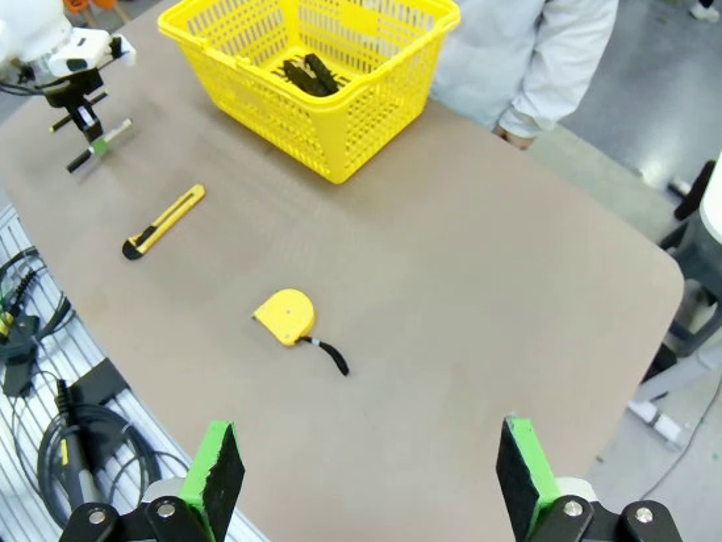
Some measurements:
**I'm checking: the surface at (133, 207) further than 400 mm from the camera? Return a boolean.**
true

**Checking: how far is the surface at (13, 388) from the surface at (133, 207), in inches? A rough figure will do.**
~16 in

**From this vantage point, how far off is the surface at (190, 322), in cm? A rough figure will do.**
~56 cm

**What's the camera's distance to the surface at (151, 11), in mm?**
~918 mm

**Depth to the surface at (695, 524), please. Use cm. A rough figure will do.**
~114 cm

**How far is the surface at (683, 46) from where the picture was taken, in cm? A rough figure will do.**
~220 cm

